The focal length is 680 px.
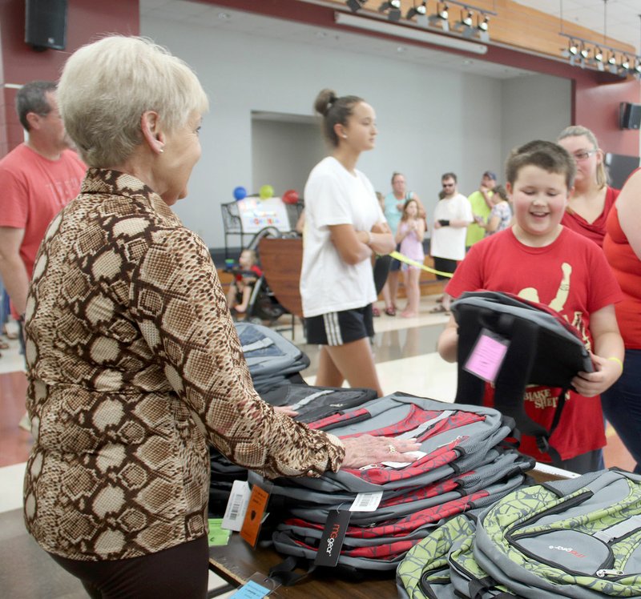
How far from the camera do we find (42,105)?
2957 millimetres

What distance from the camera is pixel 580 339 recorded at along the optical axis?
4.78ft

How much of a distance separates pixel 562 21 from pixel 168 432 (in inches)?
455

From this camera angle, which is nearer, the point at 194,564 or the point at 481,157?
the point at 194,564

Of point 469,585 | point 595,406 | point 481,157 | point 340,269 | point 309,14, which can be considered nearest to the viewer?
point 469,585

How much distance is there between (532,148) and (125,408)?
129 centimetres

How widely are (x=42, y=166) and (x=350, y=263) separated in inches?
56.9

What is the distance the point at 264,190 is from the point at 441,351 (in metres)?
7.90

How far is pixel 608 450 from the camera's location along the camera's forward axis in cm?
323

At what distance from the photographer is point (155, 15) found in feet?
30.3

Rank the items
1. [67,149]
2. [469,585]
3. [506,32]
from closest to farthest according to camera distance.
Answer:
[469,585] → [67,149] → [506,32]

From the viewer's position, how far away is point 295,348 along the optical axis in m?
1.92

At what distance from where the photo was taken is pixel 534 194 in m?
1.76

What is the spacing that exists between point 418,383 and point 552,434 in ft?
9.56

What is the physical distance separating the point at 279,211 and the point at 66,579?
24.6 ft

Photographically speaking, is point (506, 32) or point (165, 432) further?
point (506, 32)

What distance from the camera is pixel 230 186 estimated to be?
1029cm

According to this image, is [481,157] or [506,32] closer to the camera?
[506,32]

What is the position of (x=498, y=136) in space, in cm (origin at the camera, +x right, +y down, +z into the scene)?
(392, -359, 1493)

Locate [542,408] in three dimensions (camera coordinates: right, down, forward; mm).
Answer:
(567, 279, 1730)

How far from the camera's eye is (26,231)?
2.96 meters

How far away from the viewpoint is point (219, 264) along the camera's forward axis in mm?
10000

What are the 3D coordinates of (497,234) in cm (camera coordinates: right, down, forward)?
(49, -18, 188)
